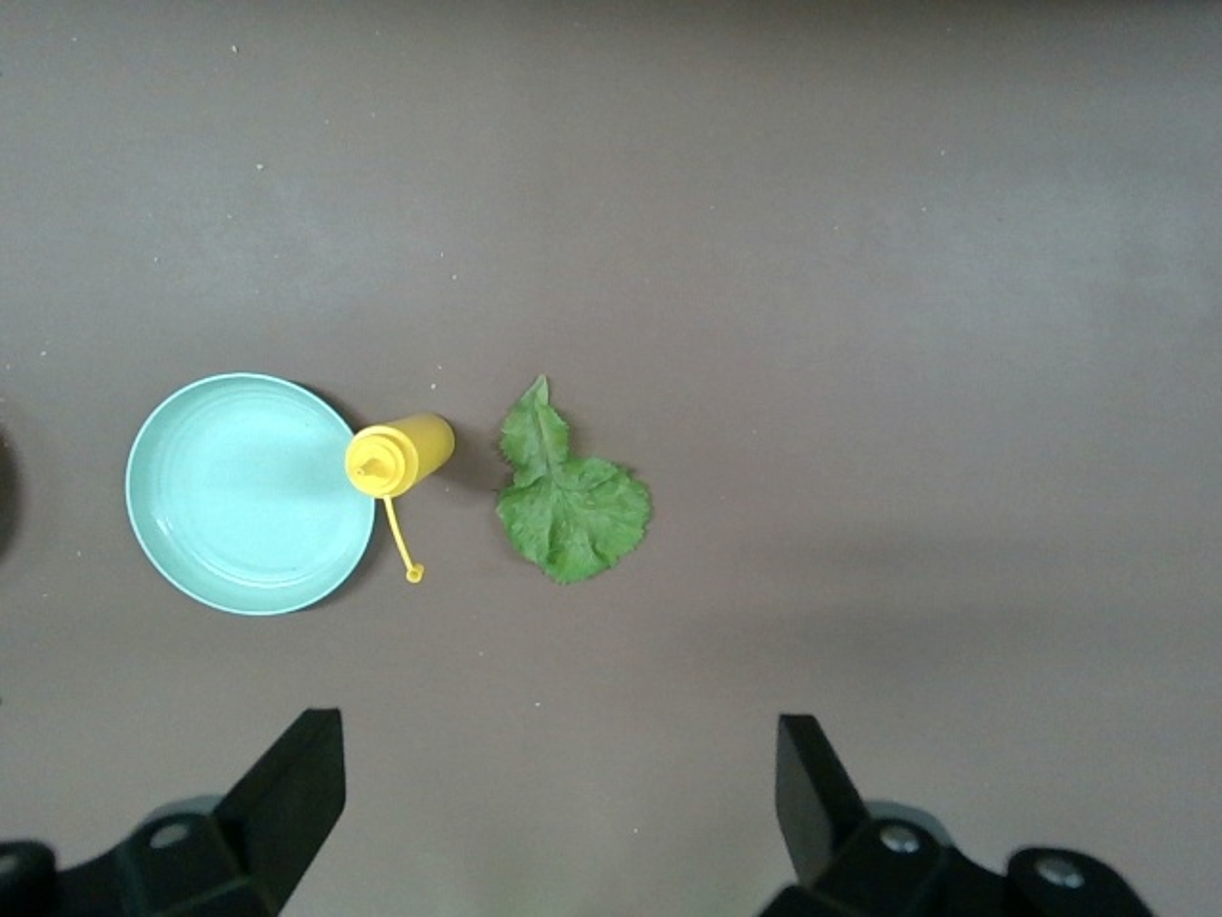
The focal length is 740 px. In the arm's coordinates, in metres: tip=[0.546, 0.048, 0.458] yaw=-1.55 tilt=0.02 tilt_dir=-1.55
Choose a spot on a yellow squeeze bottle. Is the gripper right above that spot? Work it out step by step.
Yellow squeeze bottle: pixel (392, 457)
Going straight down, the gripper lands at: (587, 471)
Gap right in the image ≈ -0.120 m
Gap up in the image ≈ 0.029 m
Image right, in the arm's axes = (cos(yaw), sin(yaw)) = (cos(-1.55), sin(-1.55)) = (0.021, -1.000)
Image up, in the arm's axes = (-sin(yaw), cos(yaw)) = (1.000, 0.021)
Move = gap right × image right + gap up × image up = -0.120 × (0.021, -1.000) + 0.029 × (1.000, 0.021) = (0.026, 0.121) m
Goal = tip + move = (0.546, 0.048) + (0.026, 0.121) = (0.572, 0.169) m
Length of the move = √(0.026² + 0.121²) = 0.124 m
Lined up (within 0.02 m)? 0.124 ≥ 0.02, so no
